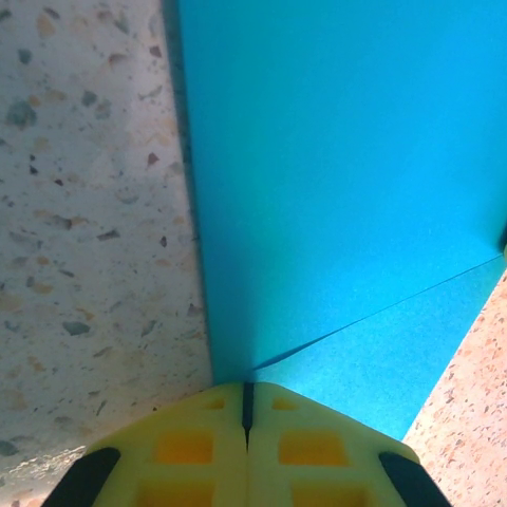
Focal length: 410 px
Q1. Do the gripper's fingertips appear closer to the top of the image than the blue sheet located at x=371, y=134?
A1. No

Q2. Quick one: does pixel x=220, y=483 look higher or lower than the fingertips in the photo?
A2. Lower

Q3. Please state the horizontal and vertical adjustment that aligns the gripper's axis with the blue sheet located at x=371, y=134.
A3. Right: 2.4 cm and up: 5.7 cm

